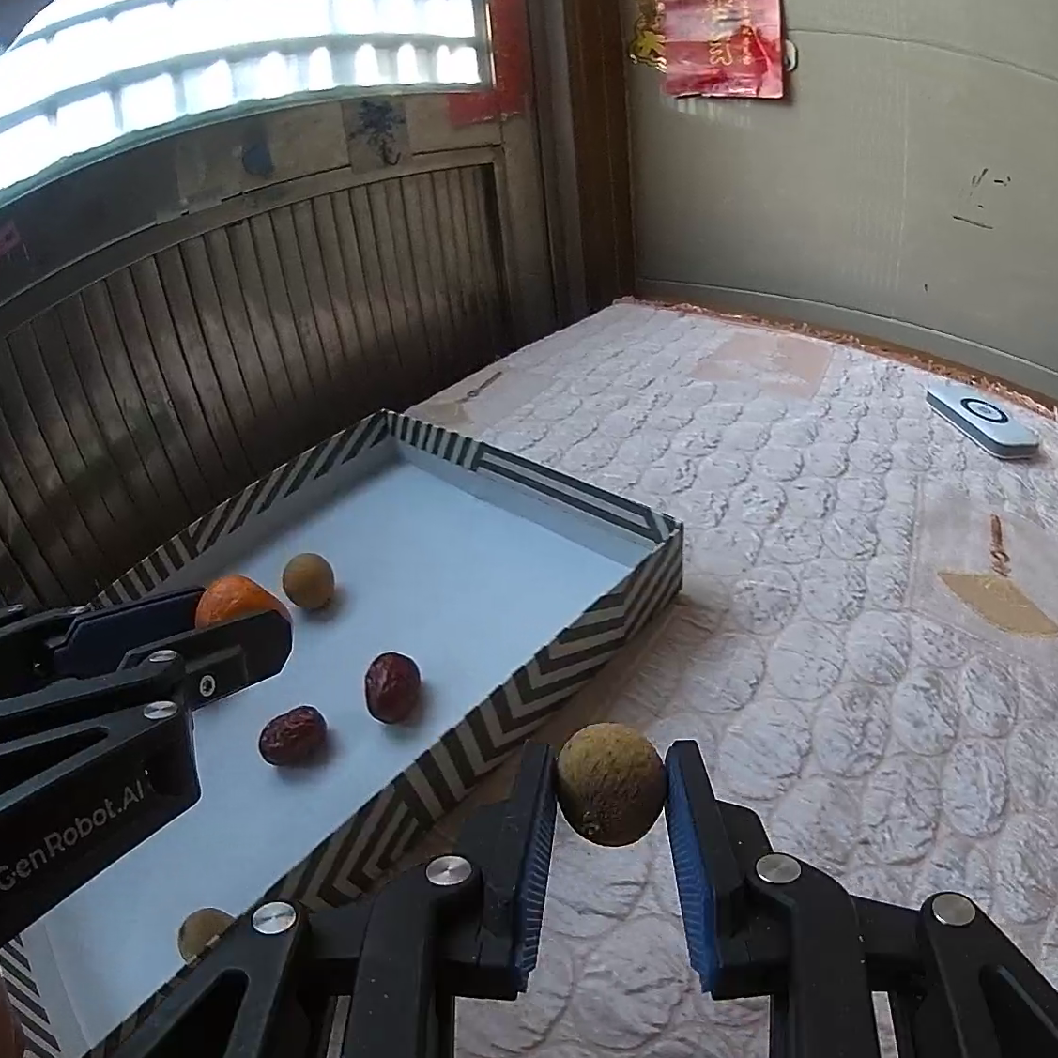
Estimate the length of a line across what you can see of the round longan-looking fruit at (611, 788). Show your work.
Actual span: about 2.5 cm
Endpoints: (611, 723), (611, 846)
Span in pixels = 846 - 723 = 123 px
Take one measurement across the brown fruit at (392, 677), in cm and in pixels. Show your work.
Actual span: about 2.7 cm
Endpoints: (392, 652), (392, 723)
Span in pixels = 723 - 652 = 71 px
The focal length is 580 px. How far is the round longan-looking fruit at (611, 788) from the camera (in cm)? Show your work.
Depth = focal length * actual span / span in pixels = 580 * 2.5 / 123 = 11.8 cm
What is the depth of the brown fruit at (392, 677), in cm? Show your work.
Depth = focal length * actual span / span in pixels = 580 * 2.7 / 71 = 22.1 cm
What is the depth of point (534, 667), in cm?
18.6
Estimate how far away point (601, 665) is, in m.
0.224
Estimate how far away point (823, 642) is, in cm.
23.0
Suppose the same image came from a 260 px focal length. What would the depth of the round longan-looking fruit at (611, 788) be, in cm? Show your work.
Depth = focal length * actual span / span in pixels = 260 * 2.5 / 123 = 5.3 cm
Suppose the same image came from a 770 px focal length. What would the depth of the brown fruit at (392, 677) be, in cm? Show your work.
Depth = focal length * actual span / span in pixels = 770 * 2.7 / 71 = 29.3 cm
